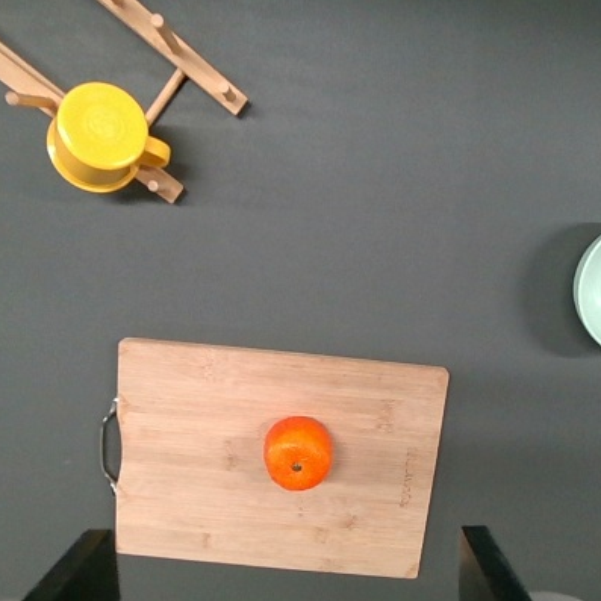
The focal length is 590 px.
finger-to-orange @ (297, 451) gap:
0.389 m
